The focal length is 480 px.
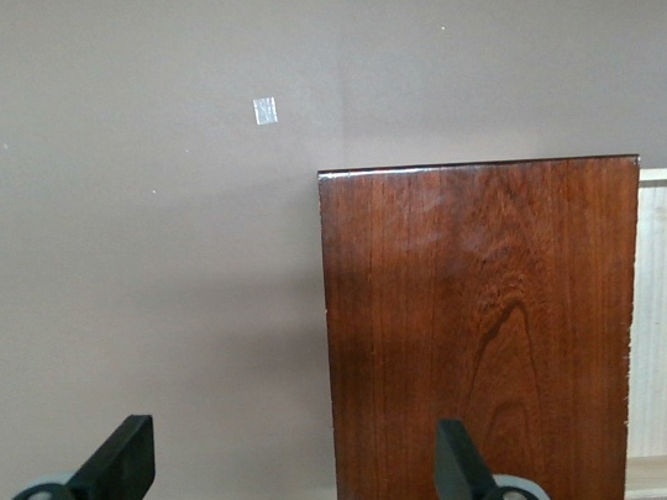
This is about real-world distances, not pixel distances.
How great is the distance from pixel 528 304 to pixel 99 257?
49.0cm

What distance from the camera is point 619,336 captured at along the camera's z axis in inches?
15.80

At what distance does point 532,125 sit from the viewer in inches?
22.71

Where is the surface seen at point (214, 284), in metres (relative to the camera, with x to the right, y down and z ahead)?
(-0.149, 0.043, 0.596)

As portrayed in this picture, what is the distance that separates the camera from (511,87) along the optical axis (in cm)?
56.9

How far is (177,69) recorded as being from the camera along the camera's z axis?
554mm

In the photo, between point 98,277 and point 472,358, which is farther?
point 98,277

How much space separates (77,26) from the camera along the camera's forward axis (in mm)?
543

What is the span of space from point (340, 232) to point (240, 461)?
0.41 metres

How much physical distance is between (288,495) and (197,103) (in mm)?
522

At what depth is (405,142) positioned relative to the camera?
0.57 metres

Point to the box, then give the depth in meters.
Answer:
(477, 342), 0.397 meters

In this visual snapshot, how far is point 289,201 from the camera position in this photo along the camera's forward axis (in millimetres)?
582

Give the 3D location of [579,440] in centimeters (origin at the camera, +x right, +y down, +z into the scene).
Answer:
(21.4, 16.5, 41.6)

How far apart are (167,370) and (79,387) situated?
0.385ft

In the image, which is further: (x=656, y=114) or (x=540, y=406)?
(x=656, y=114)

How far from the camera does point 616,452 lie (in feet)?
1.38

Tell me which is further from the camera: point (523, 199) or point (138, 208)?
point (138, 208)
